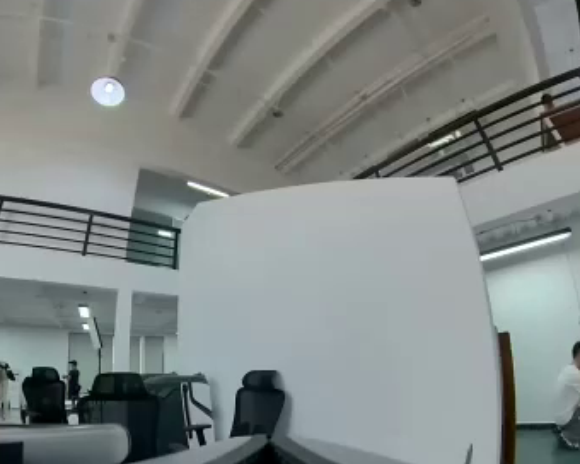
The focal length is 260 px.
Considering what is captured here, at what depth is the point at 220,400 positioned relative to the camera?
2096 millimetres

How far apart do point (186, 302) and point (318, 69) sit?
4675 millimetres

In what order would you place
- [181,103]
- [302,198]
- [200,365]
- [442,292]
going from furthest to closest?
[181,103], [200,365], [302,198], [442,292]

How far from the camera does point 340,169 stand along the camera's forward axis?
6.923 meters

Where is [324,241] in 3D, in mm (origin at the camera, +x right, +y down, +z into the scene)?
(230, 58, 1700)

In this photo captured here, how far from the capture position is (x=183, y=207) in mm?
6290

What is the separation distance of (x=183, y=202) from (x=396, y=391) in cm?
616.0

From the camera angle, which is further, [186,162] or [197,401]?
[186,162]

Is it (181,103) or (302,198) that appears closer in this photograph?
(302,198)

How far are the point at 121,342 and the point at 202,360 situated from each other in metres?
1.472

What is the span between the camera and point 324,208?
1.784 m

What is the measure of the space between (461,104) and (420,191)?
16.858 ft

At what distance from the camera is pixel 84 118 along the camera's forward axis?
171.42 inches

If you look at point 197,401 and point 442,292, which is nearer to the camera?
point 442,292

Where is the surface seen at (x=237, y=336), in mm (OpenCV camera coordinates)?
(-474, 938, 2150)

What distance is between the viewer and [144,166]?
15.846ft

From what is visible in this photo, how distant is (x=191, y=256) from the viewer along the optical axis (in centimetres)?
359.5

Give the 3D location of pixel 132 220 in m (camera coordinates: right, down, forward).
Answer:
(-2.681, -0.307, 4.043)

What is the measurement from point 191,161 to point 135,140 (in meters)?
1.253

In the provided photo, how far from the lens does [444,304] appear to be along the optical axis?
3.390 feet

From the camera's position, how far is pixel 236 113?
5.605 meters

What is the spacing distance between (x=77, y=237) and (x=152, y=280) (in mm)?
1478

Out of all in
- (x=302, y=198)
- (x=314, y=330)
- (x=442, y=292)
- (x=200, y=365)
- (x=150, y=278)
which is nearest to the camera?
(x=442, y=292)
